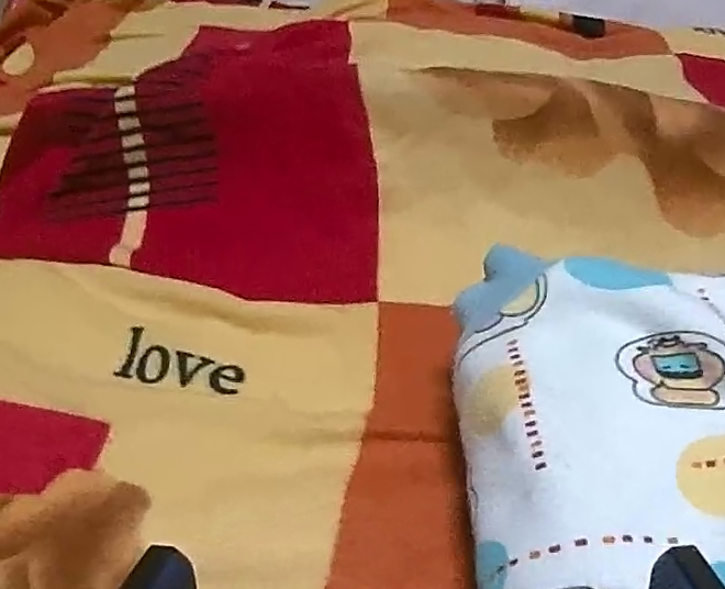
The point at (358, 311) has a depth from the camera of 28.1cm.
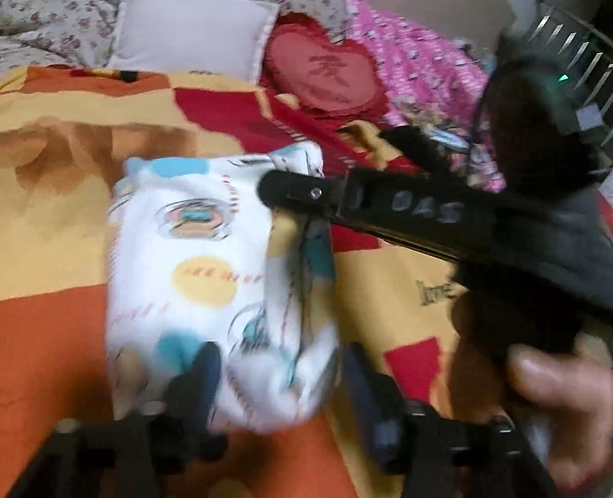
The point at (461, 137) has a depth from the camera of 79.5cm.
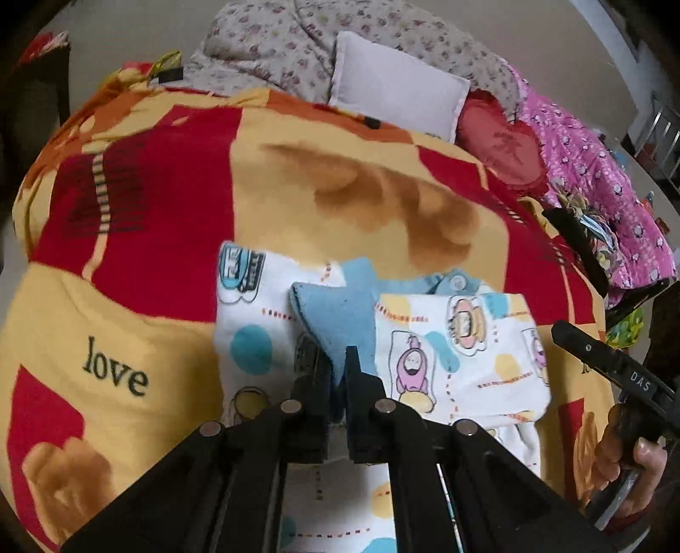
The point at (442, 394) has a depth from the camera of 13.9cm.
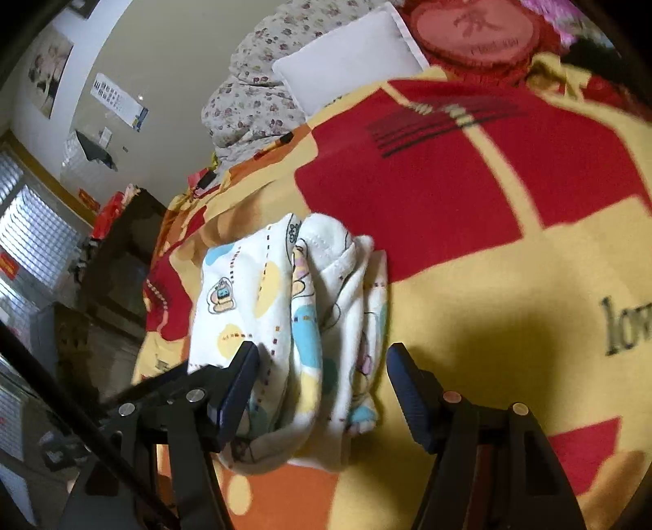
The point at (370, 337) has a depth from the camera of 13.2cm.
